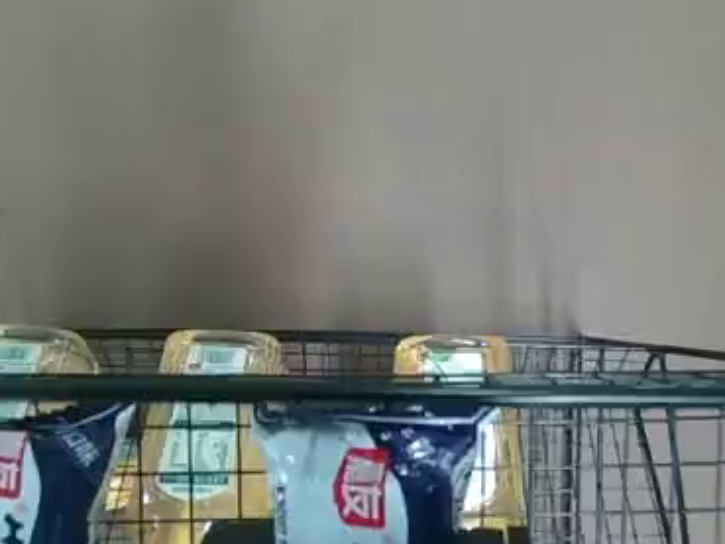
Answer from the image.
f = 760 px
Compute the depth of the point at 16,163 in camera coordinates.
56.1 cm
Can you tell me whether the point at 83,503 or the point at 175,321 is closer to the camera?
the point at 83,503
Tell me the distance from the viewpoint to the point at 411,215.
55.1 cm
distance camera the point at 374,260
55.0 cm
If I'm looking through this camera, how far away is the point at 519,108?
55.3 cm
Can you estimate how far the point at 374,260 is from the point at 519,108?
15.3 cm
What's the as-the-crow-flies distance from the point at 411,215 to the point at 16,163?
28.1 cm
